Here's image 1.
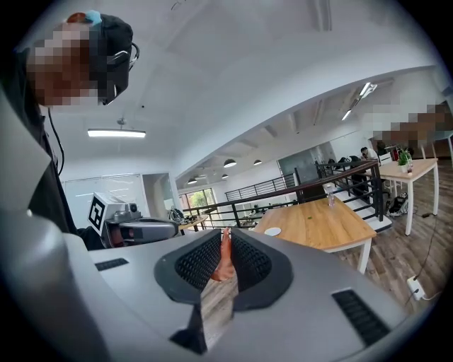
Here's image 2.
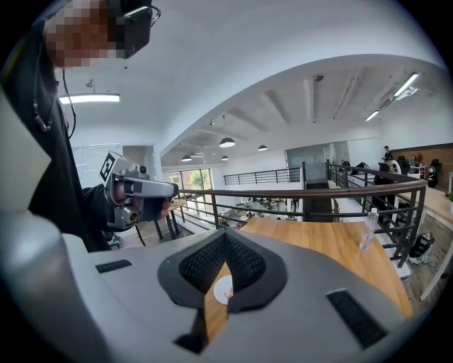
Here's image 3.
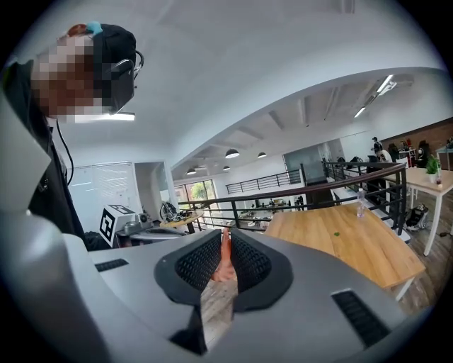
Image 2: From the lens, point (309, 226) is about 0.6 m away.
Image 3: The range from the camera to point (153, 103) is 2.0 m.
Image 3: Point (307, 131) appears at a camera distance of 4.7 m.
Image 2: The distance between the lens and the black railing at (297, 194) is 0.8 m.
